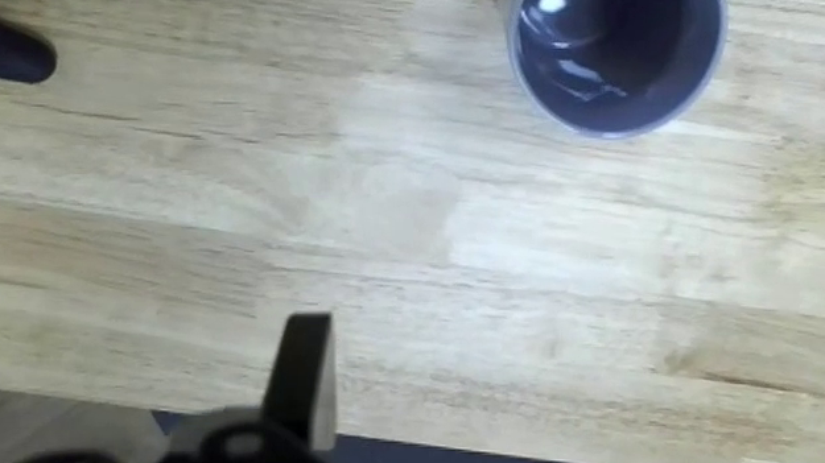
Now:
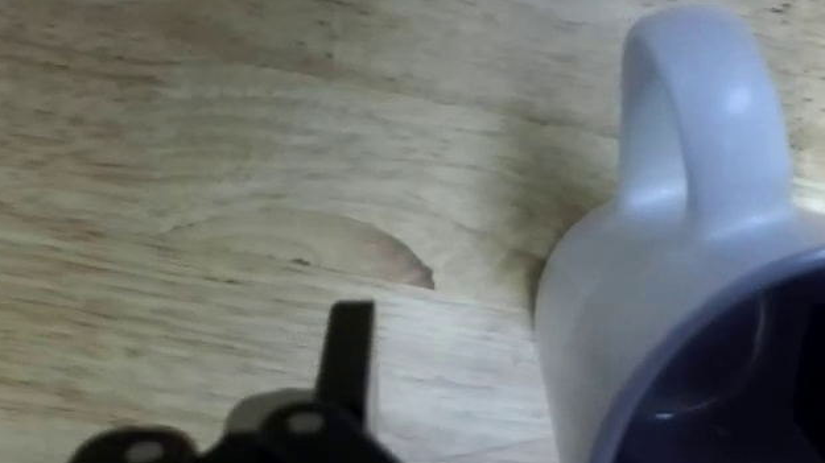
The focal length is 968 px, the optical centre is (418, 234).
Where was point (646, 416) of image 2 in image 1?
[558, 47]
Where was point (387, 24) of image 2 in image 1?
out of view
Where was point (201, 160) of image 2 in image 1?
out of view
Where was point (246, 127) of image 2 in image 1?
out of view
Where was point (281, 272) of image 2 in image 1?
out of view
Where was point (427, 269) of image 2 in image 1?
out of view
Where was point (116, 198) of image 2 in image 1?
out of view
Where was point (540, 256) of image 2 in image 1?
out of view
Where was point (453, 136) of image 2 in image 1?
out of view
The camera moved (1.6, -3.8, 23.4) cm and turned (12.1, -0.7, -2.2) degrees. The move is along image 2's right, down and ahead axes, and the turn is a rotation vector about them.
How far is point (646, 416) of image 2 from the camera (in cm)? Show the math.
In image 1: (558, 47)
Lens distortion: small
With the camera's turn undone = (558, 47) rotated by (-12.1, 0.7, 2.2) degrees = (571, 259)
Shift in y = 259 - 416 = -157 px
Pixels from centre = 259 - 234 = 25 px
Depth = (focal length · move down - pixels from centre · move ahead) / shift = (968 · (-3.8) - 25 · 23.4) / (-157) = (-3678.4 - 585) / (-157) = -4263.4 / (-157) = 27.2 cm
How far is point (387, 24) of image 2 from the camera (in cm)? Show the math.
In image 1: out of view, so can't triangulate
Depth ≈ 25.6 cm
